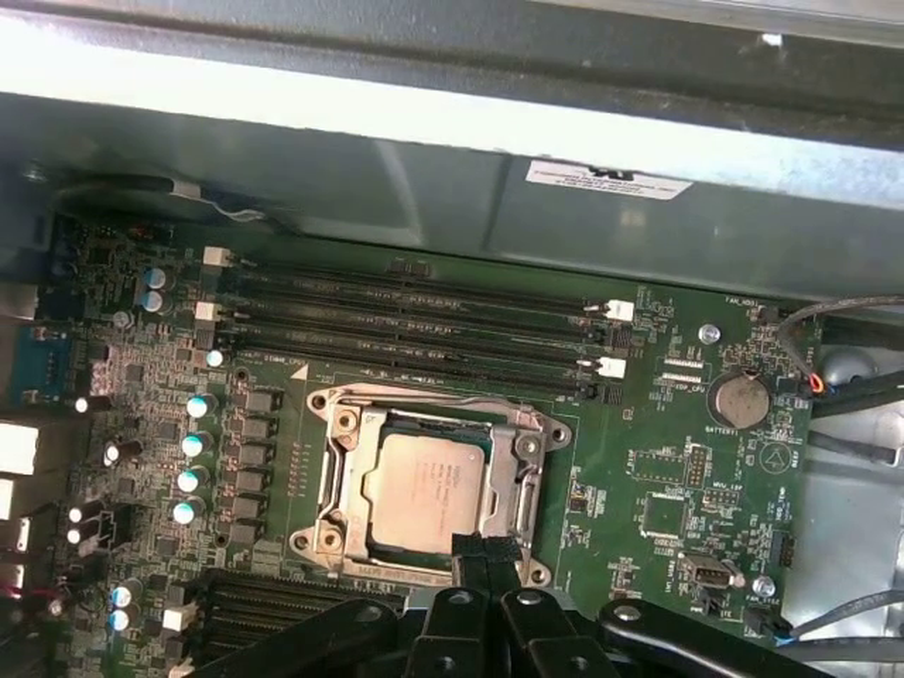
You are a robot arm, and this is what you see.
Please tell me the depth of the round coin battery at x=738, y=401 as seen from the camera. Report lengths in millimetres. It's roughly 214 millimetres from the lens.
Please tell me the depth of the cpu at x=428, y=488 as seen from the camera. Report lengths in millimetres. It's roughly 215 millimetres from the lens.
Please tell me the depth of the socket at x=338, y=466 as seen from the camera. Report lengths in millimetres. It's roughly 218 millimetres from the lens.
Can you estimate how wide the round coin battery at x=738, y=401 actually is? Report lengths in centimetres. The round coin battery at x=738, y=401: about 2.4 centimetres.
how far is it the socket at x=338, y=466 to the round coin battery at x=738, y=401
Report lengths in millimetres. Around 157 millimetres, point to point.
